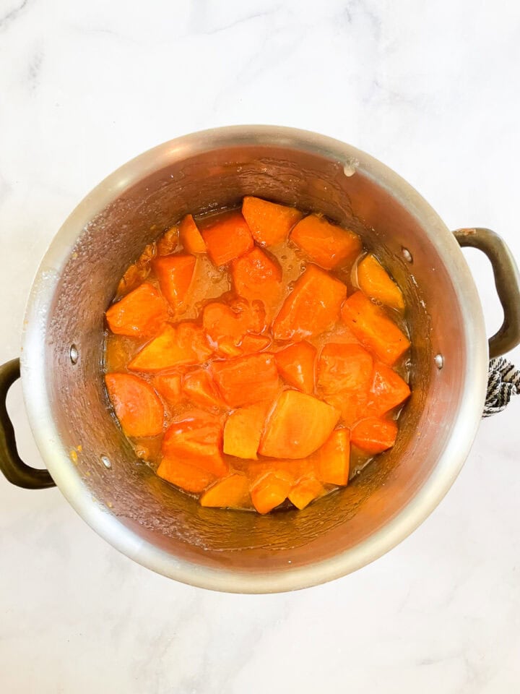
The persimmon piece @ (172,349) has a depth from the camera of 50.1 cm.
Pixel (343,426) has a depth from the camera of 50.7 cm.
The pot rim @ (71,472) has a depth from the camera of 44.5 cm.
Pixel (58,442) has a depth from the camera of 44.5 cm.
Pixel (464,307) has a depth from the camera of 43.9 cm.
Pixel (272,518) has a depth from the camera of 50.8 cm.
